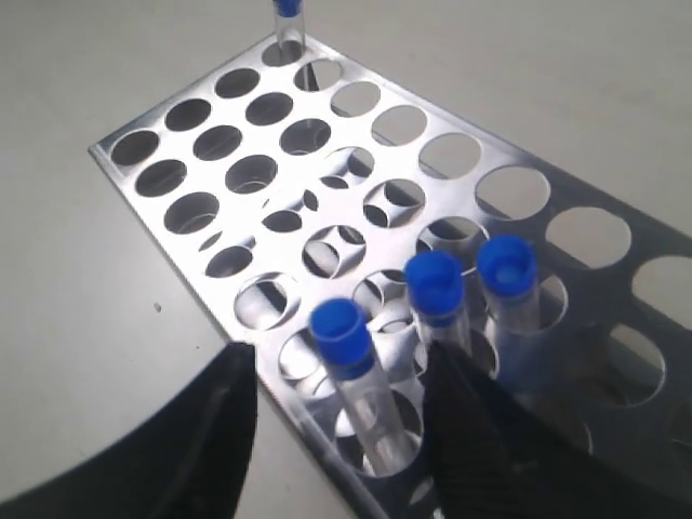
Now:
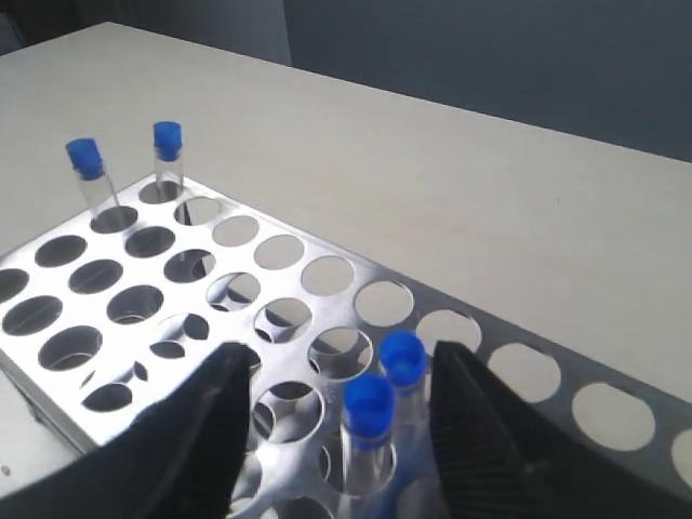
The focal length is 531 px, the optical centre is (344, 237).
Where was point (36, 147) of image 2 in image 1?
[185, 2]
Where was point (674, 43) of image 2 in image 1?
out of view
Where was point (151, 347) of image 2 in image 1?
[265, 220]
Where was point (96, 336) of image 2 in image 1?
[215, 204]
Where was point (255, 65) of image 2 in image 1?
out of view
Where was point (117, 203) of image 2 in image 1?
[240, 65]
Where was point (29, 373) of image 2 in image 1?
[156, 234]
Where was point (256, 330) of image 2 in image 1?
[369, 210]
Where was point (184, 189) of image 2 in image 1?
[306, 50]
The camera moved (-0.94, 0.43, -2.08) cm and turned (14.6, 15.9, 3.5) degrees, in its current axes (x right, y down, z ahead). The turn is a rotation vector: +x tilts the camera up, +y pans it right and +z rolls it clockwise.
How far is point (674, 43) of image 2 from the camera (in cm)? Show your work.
In image 1: out of view, so can't triangulate
Depth ≈ 60.4 cm
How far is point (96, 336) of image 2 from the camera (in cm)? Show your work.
In image 1: (215, 204)
Lens distortion: small
Without the rotation = (215, 204) rotated by (-14.6, -15.9, -3.5) degrees = (40, 360)
Disparity in x = 40 - 96 = -56 px
Pixels from centre = 40 - 344 = -304 px
Depth = (focal length * move right - pixels from centre * move ahead) / disparity = (531 * (-0.94) - (-304) * (-2.08)) / (-56) = (-499.14 - 632.32) / (-56) = -1131.46 / (-56) = 20.2 cm
